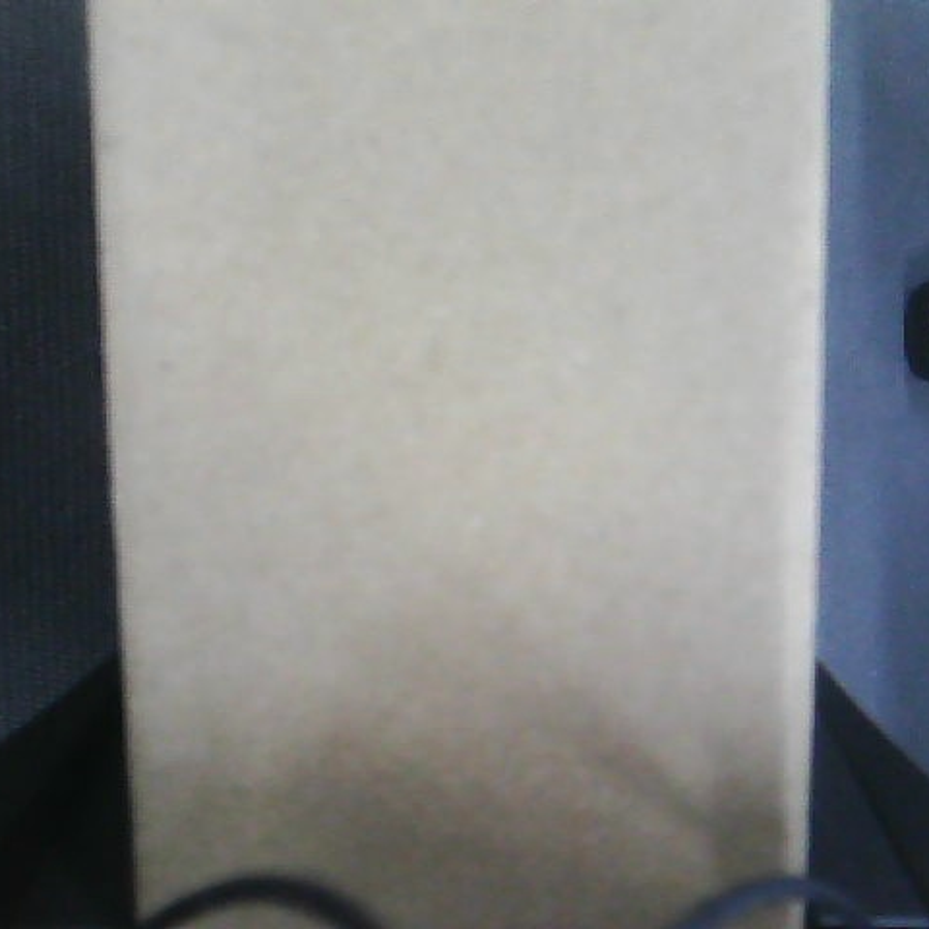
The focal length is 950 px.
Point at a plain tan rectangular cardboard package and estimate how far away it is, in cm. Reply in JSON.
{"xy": [463, 271], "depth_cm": 7.3}
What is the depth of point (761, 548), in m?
0.074
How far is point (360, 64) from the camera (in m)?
0.073
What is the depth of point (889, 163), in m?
0.353
